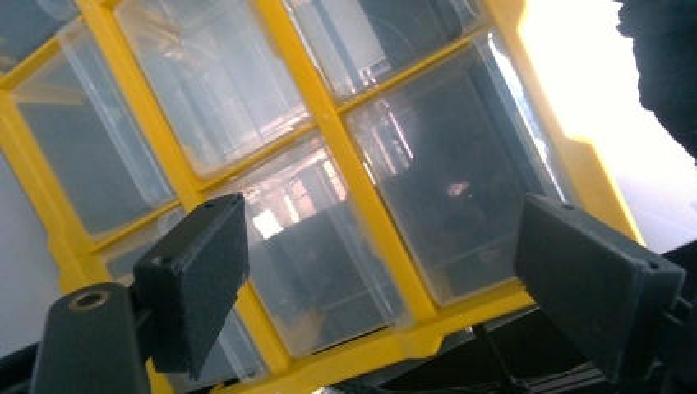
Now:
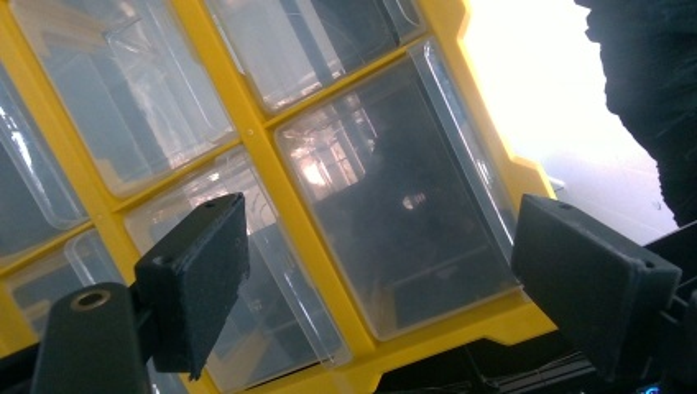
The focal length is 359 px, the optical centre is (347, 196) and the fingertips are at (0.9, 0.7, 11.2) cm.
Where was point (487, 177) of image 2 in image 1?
[546, 154]
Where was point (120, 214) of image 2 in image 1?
[204, 193]
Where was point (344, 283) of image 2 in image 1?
[409, 254]
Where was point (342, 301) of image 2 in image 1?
[407, 270]
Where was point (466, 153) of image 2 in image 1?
[525, 131]
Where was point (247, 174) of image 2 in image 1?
[321, 155]
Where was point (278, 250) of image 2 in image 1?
[350, 223]
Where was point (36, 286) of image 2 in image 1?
[127, 258]
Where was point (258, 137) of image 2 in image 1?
[332, 121]
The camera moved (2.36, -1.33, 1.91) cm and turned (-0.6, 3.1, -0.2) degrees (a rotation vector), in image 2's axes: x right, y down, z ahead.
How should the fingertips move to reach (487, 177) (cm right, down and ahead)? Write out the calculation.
Match in image 1: (546, 154)
Lens distortion: small
Without the rotation = (546, 154) rotated by (0.6, -3.1, 0.2) degrees = (522, 152)
Disparity in x = 522 − 487 = 35 px
Pixels from centre = 522 − 347 = 175 px
Depth = (focal length × move right − pixels from centre × move ahead) / disparity = (359 × 2.36 − 175 × 1.91) / 35 = (847.24 − 334.25) / 35 = 512.99 / 35 = 14.7 cm
Right of the camera = (x − centre x) × depth / focal length = (487 − 347) × 14.7 / 359 = 5.7 cm
Down from the camera = (y − centre y) × depth / focal length = (177 − 196) × 14.7 / 359 = -0.8 cm
Offset = (right, down, depth) − fingertips = (5.7, -0.8, 14.7) − (0.9, 0.7, 11.2) = (4.8, -1.5, 3.5) cm
Between the fingers? no
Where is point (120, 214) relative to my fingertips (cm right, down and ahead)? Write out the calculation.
Match in image 1: (204, 193)
Lens distortion: small
Without the rotation = (204, 193) rotated by (0.6, -3.1, 0.2) degrees = (181, 189)
Disparity in x = 181 − 120 = 61 px
Pixels from centre = 181 − 347 = -166 px
Depth = (focal length × move right − pixels from centre × move ahead) / disparity = (359 × 2.36 − (-166) × 1.91) / 61 = (847.24 − (-317.06)) / 61 = 1164.3 / 61 = 19.1 cm
Right of the camera = (x − centre x) × depth / focal length = (120 − 347) × 19.1 / 359 = -12.1 cm
Down from the camera = (y − centre y) × depth / focal length = (214 − 196) × 19.1 / 359 = 1.0 cm
Offset = (right, down, depth) − fingertips = (-12.1, 1.0, 19.1) − (0.9, 0.7, 11.2) = (-13.0, 0.3, 7.9) cm
Between the fingers? no
